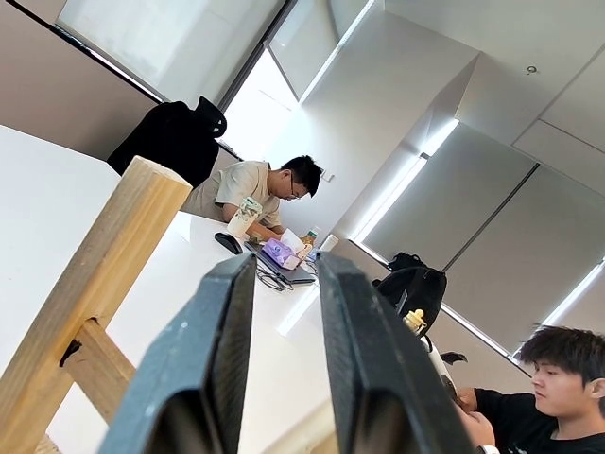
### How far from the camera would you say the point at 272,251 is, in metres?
Approximately 1.066 m.

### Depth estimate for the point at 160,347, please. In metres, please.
Approximately 0.061 m.

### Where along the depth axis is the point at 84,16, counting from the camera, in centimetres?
Approximately 123.6 cm.

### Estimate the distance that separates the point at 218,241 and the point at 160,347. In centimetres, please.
Approximately 86.5 cm.

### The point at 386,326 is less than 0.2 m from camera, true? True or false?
True.

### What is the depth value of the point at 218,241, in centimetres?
Approximately 89.9 cm.

